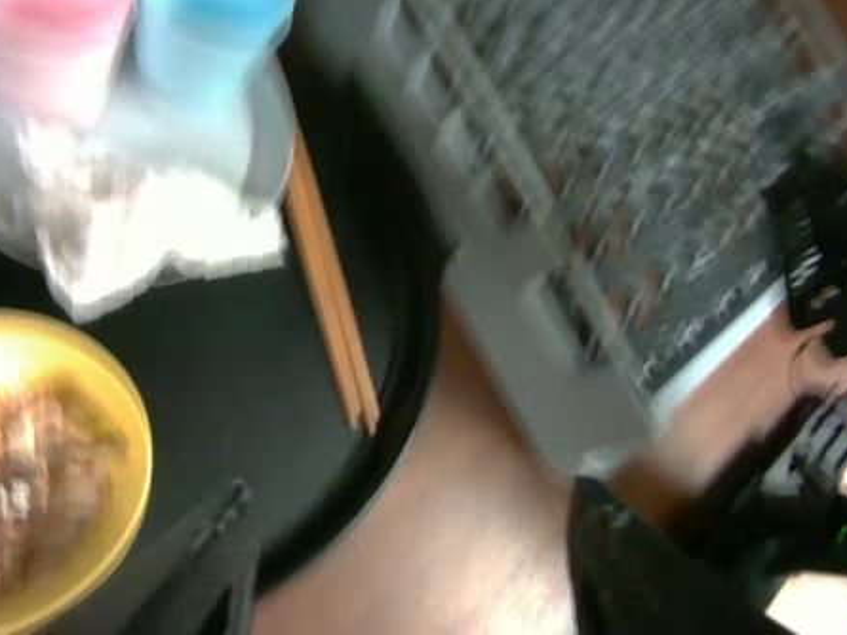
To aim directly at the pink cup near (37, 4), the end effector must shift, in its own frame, up.
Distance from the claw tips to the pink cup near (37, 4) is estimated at 29.9cm.
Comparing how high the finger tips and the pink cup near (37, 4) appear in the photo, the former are lower.
